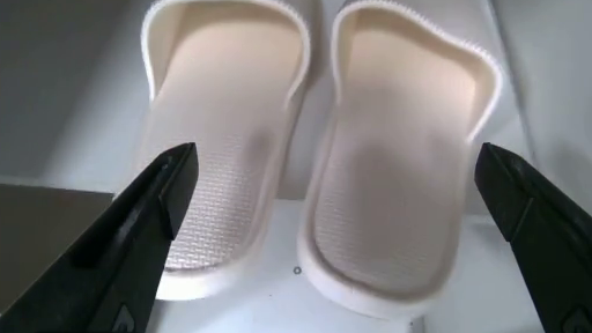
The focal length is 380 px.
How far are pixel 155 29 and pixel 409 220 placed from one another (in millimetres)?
163

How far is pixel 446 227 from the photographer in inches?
6.70

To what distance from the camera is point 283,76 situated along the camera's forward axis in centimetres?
21.4

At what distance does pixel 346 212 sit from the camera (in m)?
0.17

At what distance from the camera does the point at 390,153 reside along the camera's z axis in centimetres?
18.7

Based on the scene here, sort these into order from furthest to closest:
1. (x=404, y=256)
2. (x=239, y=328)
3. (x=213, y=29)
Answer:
(x=239, y=328) → (x=213, y=29) → (x=404, y=256)

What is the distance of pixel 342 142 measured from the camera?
0.19 metres

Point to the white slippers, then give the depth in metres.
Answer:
(402, 175), 0.181 metres

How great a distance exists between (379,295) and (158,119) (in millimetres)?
142

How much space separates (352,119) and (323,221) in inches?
2.27

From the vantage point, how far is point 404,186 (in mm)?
179

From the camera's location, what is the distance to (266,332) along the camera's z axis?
15.02 inches

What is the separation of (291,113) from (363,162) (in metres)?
0.05

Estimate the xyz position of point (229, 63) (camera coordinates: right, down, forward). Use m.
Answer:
(-0.038, -0.059, 0.218)

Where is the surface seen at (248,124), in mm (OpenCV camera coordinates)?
(-25, -22, 202)

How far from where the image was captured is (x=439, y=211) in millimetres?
174

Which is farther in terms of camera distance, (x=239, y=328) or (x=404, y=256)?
(x=239, y=328)

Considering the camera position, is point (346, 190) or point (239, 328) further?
point (239, 328)
